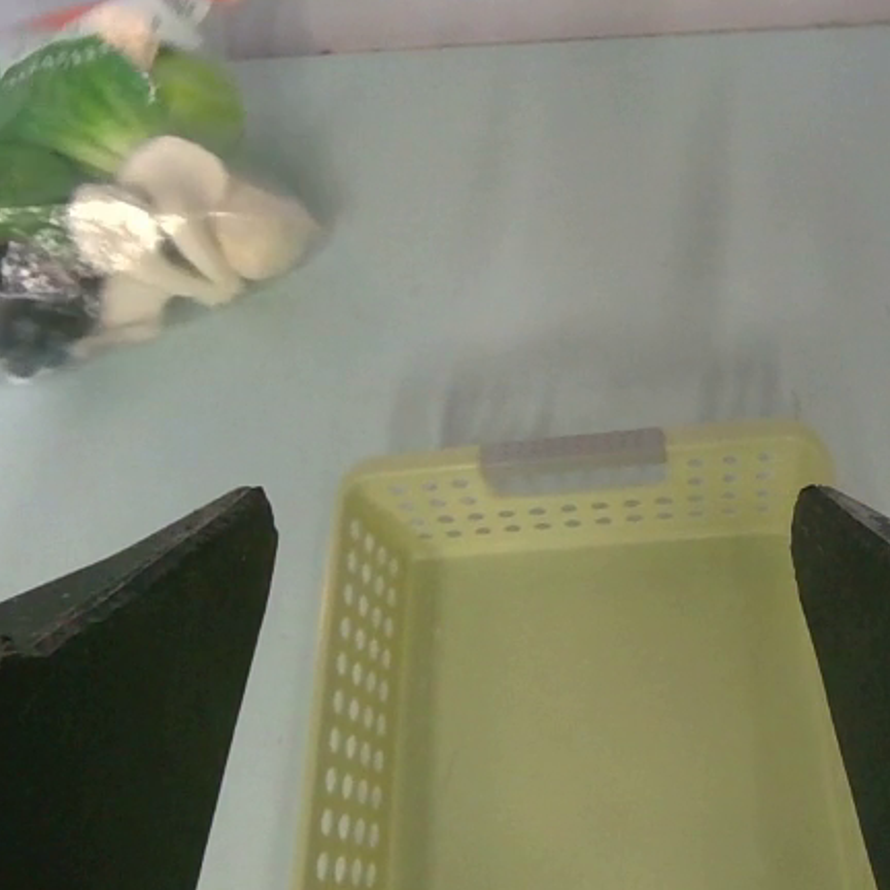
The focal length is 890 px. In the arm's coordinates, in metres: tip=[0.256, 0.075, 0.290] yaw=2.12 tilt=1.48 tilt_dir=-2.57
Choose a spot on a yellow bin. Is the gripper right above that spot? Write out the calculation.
Yellow bin: pixel (579, 740)
Going straight down, the gripper lands at: (668, 801)
Gap right in the image: about -0.037 m
Gap up in the image: about 0.026 m
Image right, in the arm's axes = (cos(yaw), sin(yaw)) = (cos(2.12), sin(2.12)) = (-0.522, 0.853)
Image up, in the arm's axes = (-sin(yaw), cos(yaw)) = (-0.853, -0.522)
Move = gap right * image right + gap up * image up = -0.037 * (-0.522, 0.853) + 0.026 * (-0.853, -0.522) = (-0.003, -0.045) m
New position = tip + move = (0.256, 0.075) + (-0.003, -0.045) = (0.253, 0.030) m
Length of the move = sqrt((-0.003)^2 + (-0.045)^2) = 0.045 m
Lined up (within 0.02 m)? 0.045 >= 0.02, so no
